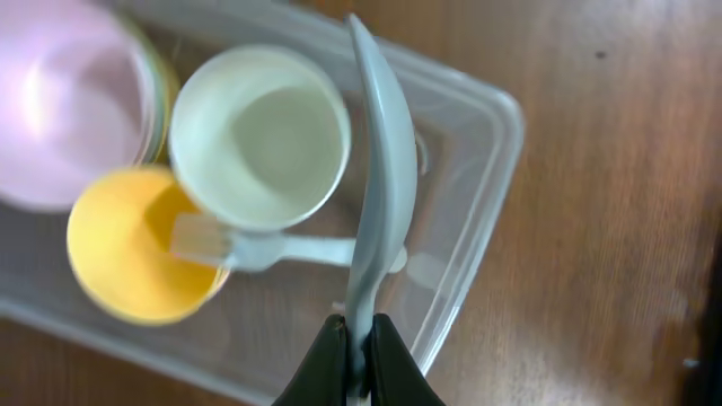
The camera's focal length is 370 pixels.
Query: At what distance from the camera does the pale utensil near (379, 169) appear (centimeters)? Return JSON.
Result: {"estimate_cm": 8.7}
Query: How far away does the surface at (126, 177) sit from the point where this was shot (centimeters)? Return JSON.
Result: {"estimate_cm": 17.3}
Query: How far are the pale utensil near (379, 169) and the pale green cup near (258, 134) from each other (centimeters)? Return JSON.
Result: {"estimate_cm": 11.7}
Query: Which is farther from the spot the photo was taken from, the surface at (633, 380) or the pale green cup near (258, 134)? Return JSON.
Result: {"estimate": "surface at (633, 380)"}
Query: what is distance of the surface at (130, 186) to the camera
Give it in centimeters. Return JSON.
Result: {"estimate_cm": 17.8}
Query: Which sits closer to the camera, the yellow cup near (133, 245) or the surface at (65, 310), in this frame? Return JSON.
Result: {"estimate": "yellow cup near (133, 245)"}
